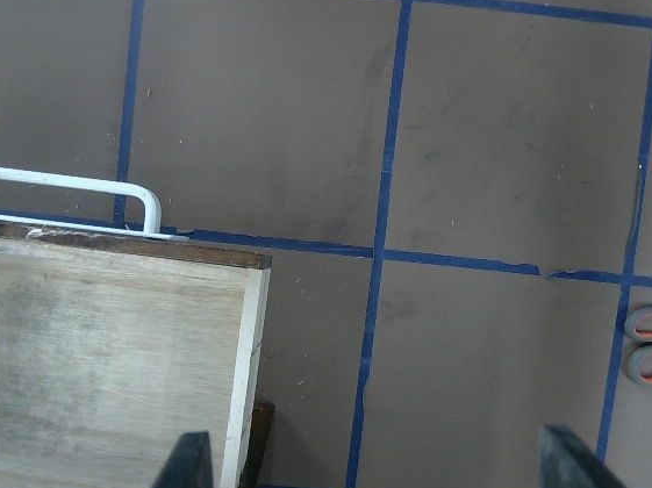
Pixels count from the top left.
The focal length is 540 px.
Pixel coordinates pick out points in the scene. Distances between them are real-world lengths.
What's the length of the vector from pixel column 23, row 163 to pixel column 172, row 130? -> 142mm.
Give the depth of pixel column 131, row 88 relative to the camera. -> 497mm.
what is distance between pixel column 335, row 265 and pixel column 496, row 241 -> 154mm.
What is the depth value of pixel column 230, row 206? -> 505mm.
